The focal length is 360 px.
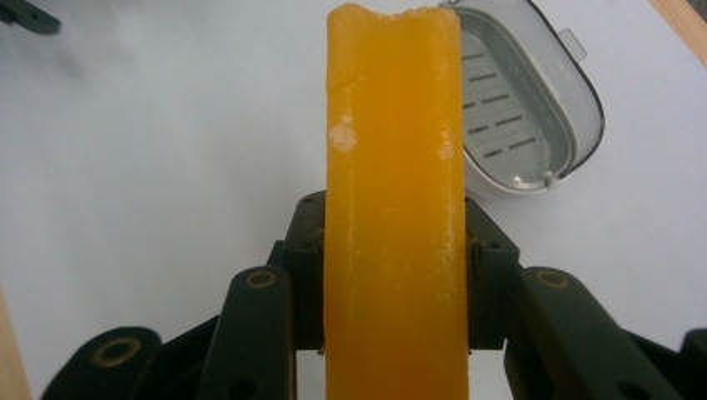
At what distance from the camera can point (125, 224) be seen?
0.724ft

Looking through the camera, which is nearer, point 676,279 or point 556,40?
point 556,40

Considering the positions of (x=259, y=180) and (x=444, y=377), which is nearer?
(x=444, y=377)

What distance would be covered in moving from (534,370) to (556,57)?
0.20 m

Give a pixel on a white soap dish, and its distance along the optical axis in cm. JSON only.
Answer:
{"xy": [517, 117], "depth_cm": 22.7}

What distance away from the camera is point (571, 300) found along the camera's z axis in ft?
0.21

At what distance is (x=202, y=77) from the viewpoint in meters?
0.25

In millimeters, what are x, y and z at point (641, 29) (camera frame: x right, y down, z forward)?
(229, -135, 286)

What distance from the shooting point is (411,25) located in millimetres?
80

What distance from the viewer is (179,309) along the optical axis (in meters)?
0.21

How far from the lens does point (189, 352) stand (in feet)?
0.21

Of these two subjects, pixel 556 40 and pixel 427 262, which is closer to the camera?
pixel 427 262

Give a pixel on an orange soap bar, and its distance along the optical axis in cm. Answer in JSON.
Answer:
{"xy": [394, 207], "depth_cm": 7.5}

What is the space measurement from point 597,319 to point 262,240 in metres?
0.19

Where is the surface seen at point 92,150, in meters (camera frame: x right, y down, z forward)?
(-0.167, -0.031, 0.230)

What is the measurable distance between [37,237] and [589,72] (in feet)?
1.28

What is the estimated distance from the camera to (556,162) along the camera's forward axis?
21.2cm

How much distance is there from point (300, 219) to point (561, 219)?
0.695 ft

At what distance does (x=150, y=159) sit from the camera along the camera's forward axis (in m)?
0.23
